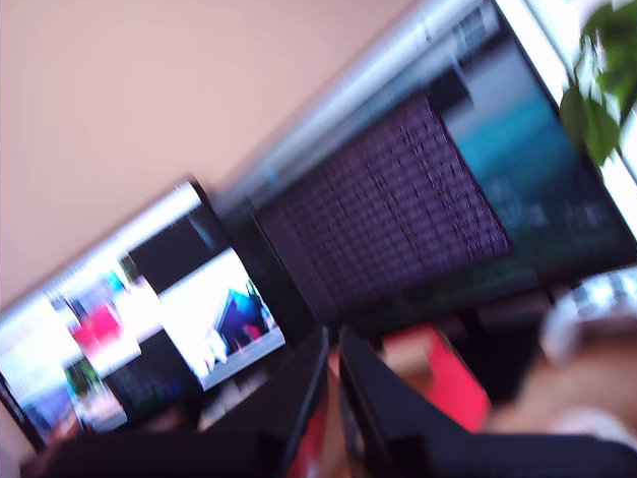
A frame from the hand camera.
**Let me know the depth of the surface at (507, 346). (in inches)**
It's 24.9 inches away.

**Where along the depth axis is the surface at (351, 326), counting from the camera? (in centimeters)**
Its depth is about 67.7 centimeters.

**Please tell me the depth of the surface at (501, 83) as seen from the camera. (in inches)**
17.2 inches, roughly.

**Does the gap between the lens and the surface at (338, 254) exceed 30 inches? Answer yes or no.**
no

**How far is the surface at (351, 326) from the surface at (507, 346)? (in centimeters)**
About 21.7 centimeters, straight-line.

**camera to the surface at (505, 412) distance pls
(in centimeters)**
The surface at (505, 412) sits about 52.7 centimeters away.

